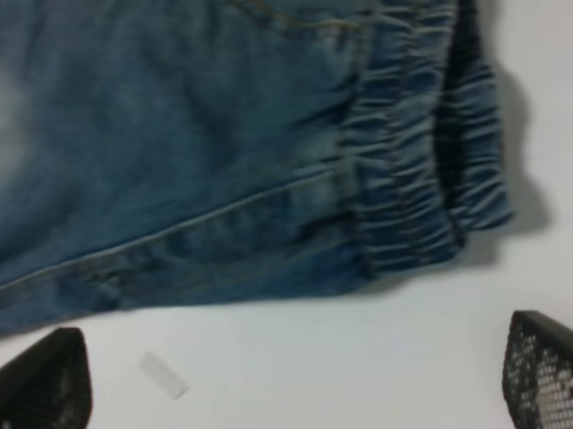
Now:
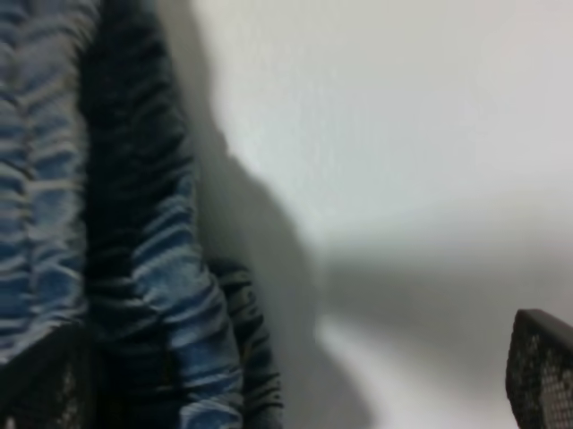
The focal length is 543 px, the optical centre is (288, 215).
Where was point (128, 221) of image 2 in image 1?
[452, 65]
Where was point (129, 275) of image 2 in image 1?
[452, 91]
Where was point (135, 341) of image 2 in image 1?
[442, 131]
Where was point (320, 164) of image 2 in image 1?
[548, 72]
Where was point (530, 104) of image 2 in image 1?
out of view
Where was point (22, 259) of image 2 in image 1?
[397, 67]
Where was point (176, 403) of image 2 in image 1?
[461, 169]
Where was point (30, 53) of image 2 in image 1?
out of view
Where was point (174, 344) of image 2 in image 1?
[465, 137]
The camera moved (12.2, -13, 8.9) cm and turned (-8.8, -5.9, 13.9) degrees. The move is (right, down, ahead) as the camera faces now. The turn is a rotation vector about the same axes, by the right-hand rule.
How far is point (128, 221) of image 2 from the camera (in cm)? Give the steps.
Match in image 1: (452, 65)
Lens distortion: small
Without the rotation = (452, 65) rotated by (8.8, 5.9, -13.9) degrees = (471, -83)
Parallax in x = 471 - 128 = 343 px
Pixels from centre = 471 - 288 = 183 px
Depth = (focal length * move right - pixels from centre * move ahead) / parallax = (543 * 12.2 - 183 * 8.9) / 343 = (6624.6 - 1628.7) / 343 = 4995.9 / 343 = 14.6 cm
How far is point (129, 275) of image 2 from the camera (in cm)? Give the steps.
Match in image 1: (452, 91)
Lens distortion: small
Without the rotation = (452, 91) rotated by (8.8, 5.9, -13.9) degrees = (477, -53)
Parallax in x = 477 - 129 = 348 px
Pixels from centre = 477 - 288 = 189 px
Depth = (focal length * move right - pixels from centre * move ahead) / parallax = (543 * 12.2 - 189 * 8.9) / 348 = (6624.6 - 1682.1) / 348 = 4942.5 / 348 = 14.2 cm
